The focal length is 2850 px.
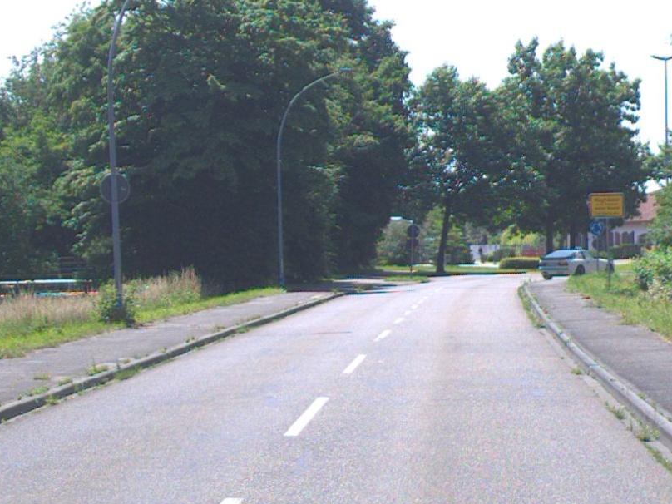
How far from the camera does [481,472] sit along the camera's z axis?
19.2 m

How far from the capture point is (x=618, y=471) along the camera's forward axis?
770 inches

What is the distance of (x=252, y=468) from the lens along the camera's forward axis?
1976cm

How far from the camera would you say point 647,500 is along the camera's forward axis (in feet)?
57.0

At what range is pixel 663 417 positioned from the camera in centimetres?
2536

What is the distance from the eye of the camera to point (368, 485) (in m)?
18.4

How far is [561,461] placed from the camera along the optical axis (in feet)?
67.3
